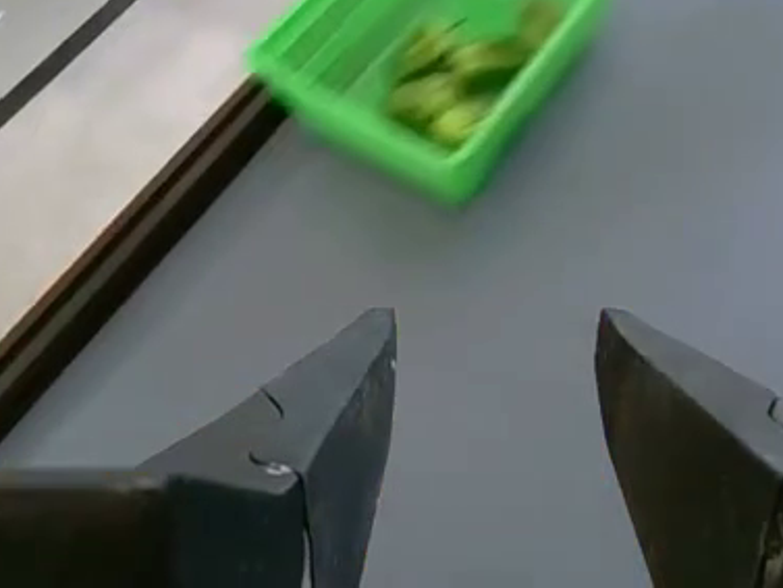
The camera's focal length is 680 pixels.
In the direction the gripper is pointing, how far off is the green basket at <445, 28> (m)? Estimated 0.243 m.
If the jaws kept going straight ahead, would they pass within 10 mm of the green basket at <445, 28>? no
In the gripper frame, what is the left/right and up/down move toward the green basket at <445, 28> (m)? It's 0.009 m to the left and 0.032 m up.
